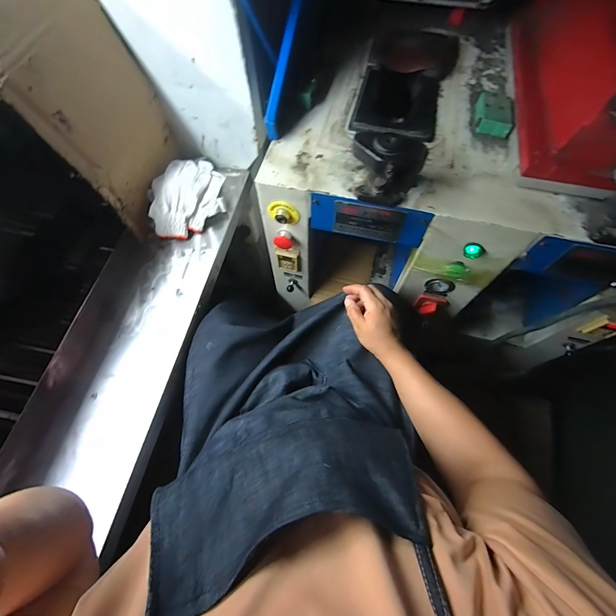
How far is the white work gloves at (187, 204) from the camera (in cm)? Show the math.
Endpoints: (184, 159), (184, 239)
Physical size ≈ 17.9 cm
Apparent size = 239 - 159 = 80 px
Focal length ≈ 310 px
Distance from the camera = focal length × physical size / apparent size = 310 × 17.9 / 80 = 69.4 cm
